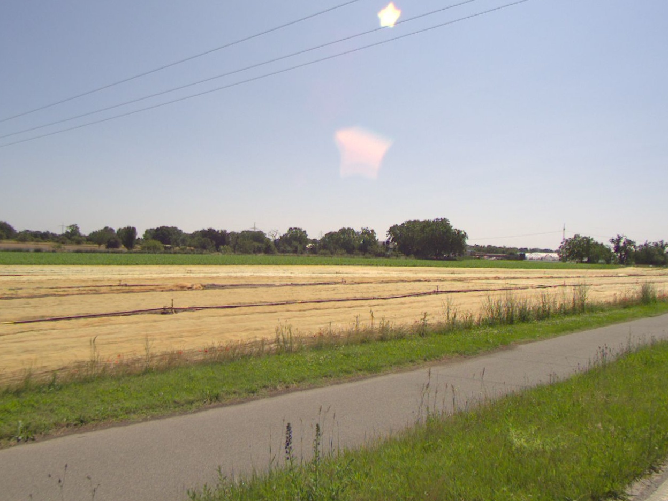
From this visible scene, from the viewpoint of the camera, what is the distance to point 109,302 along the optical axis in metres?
21.0

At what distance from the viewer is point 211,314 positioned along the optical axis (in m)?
18.0

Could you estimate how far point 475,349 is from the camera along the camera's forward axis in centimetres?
1166

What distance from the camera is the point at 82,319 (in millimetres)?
16383

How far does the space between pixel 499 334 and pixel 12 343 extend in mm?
11275

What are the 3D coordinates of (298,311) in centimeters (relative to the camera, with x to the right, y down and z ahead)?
(-133, 216, 1947)

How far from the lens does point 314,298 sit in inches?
1006

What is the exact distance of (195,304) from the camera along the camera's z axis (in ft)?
68.0

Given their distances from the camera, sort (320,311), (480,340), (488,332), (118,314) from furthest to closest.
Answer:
(320,311), (118,314), (488,332), (480,340)

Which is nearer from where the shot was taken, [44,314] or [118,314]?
[44,314]

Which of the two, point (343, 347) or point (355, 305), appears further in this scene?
point (355, 305)

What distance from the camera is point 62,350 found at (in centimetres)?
992

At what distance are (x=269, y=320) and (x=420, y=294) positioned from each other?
53.2 ft

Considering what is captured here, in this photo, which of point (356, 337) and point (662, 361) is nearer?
point (662, 361)

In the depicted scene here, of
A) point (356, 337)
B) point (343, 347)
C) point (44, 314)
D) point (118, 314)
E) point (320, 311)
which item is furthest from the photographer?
point (320, 311)

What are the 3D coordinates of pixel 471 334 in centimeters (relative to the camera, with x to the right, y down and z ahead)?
(330, 198, 1348)

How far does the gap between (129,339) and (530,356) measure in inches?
339

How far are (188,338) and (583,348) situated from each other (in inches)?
349

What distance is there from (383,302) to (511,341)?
12.1 m

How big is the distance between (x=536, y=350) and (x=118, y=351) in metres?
8.72

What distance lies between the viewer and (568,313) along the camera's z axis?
19.3 m

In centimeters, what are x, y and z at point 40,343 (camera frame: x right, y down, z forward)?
(-635, 194, 1082)

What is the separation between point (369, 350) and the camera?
10.5m
